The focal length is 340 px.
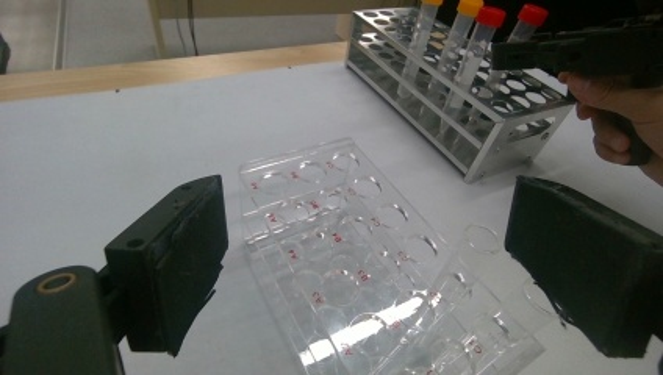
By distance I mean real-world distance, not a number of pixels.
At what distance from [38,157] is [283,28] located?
236.2cm

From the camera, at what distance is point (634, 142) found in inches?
10.33

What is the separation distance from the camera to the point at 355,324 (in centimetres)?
14.1

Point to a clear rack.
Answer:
(313, 235)

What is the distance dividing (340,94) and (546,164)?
241mm

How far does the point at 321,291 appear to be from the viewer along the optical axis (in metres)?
0.149

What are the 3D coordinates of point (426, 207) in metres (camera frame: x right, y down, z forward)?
(0.081, 0.017, 0.292)

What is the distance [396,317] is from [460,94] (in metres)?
0.228

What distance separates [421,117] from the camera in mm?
366

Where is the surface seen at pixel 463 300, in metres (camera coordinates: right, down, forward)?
(0.061, 0.052, 0.156)

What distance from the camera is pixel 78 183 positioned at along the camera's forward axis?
0.261 metres

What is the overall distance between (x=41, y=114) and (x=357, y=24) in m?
0.344

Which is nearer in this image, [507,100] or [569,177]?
[507,100]

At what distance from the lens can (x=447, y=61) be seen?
1.107ft

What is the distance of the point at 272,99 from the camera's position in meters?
0.382

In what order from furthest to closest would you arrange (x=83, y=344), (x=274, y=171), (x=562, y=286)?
1. (x=274, y=171)
2. (x=562, y=286)
3. (x=83, y=344)

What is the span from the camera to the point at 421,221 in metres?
0.186

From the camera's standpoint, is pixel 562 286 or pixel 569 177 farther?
pixel 569 177
